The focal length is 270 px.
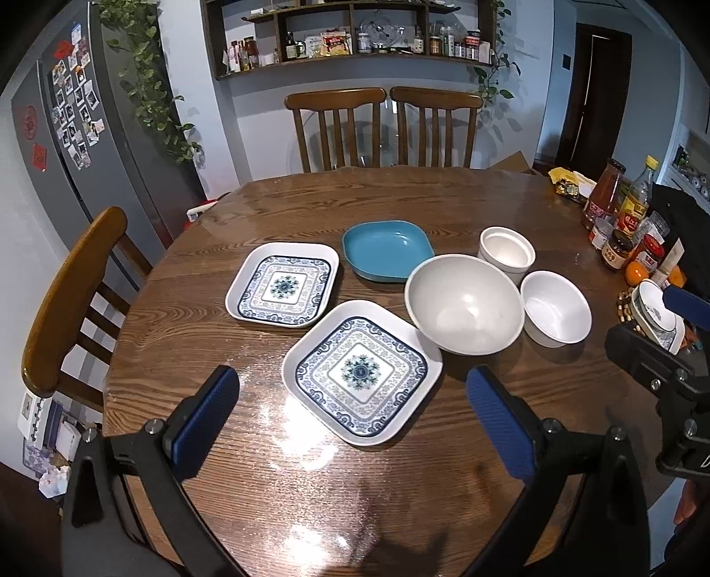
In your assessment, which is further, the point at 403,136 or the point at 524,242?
the point at 403,136

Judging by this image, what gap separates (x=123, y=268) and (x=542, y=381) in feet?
5.427

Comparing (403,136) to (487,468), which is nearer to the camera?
(487,468)

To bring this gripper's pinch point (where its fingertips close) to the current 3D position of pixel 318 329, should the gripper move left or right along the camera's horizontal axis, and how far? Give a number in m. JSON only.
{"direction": "left", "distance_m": 0.043}

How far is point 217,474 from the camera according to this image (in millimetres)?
205

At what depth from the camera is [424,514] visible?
7.06 inches

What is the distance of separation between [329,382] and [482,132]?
4.933 feet

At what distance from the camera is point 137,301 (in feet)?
1.208

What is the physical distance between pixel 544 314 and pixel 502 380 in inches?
4.77

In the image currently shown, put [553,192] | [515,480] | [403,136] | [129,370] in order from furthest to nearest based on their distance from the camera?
[403,136]
[553,192]
[129,370]
[515,480]

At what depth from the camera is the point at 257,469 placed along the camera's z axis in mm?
213

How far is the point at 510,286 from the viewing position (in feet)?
0.929

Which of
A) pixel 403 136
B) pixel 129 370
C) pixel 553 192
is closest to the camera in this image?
pixel 129 370

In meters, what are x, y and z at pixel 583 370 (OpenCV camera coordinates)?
(0.293, 0.105, 0.249)

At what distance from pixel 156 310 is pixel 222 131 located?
1.067 metres

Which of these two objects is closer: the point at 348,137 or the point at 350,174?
the point at 350,174

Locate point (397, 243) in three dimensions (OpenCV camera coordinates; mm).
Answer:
(62, -71, 406)

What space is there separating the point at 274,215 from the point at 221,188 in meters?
1.020

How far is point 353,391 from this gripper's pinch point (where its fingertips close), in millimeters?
155

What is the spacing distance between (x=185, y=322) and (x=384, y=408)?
29.5cm

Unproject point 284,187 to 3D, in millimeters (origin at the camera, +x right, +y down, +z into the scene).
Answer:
(-161, -229, 562)

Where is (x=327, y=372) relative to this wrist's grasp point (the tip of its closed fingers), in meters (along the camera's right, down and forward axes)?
(-0.032, 0.054, 0.152)

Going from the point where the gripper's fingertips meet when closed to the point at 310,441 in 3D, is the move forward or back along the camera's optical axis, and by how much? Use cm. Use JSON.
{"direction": "forward", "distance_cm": 10.4}

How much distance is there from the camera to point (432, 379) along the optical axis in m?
0.269

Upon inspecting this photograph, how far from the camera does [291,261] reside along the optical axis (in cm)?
39.8

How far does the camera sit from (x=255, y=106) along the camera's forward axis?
106.7 cm

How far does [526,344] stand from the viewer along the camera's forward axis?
0.285m
